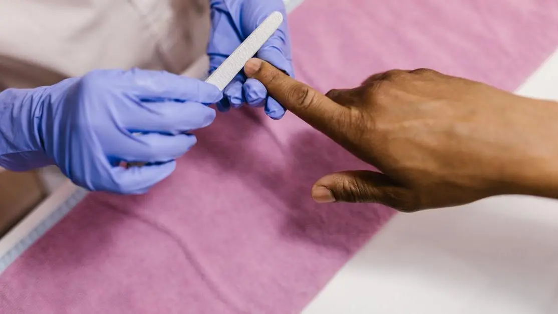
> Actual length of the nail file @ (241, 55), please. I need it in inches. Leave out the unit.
6.3
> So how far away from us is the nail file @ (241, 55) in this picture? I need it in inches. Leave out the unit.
20.3
